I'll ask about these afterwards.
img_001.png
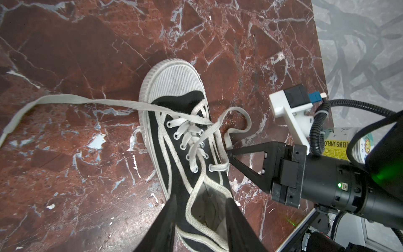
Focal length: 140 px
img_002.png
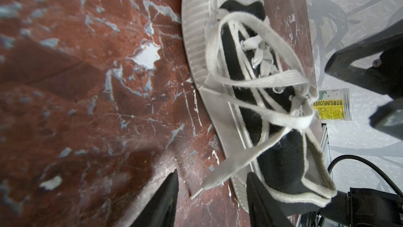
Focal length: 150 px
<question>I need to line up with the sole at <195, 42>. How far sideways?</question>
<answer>For the fingers to line up with the sole at <195, 42>, the hand should shift 1.1 centimetres to the left.</answer>
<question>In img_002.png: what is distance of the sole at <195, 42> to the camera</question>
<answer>Relative to the camera, the sole at <195, 42> sits at a depth of 11.5 centimetres.</answer>
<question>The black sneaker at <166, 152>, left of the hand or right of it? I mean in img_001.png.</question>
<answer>To line up with the black sneaker at <166, 152>, the gripper must shift left.</answer>
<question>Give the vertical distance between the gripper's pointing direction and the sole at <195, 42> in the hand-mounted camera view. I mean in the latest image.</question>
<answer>In end-effector coordinates, the vertical delta from the gripper's pointing axis to the sole at <195, 42> is 7.0 centimetres up.</answer>
